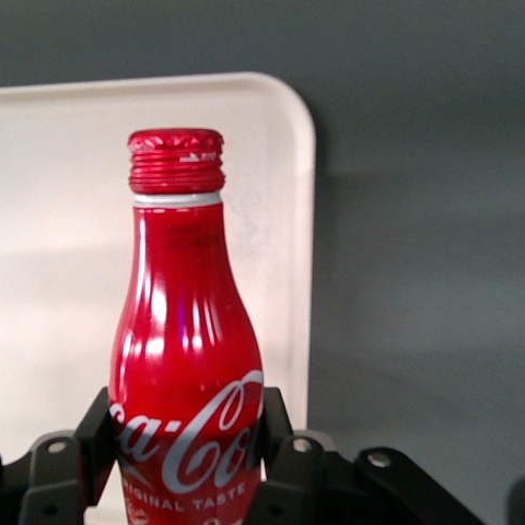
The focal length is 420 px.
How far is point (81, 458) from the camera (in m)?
0.108
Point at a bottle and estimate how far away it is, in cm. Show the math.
Position in the image: (186, 376)
Edges: (118, 327), (251, 327)
Size in the image = 251 - 118 = 133 px
Real size ≈ 4.0 cm
Distance = focal length * real size / size in the image = 420 * 4.0 / 133 = 12.6 cm
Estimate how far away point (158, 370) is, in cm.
11.7
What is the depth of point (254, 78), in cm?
22.6
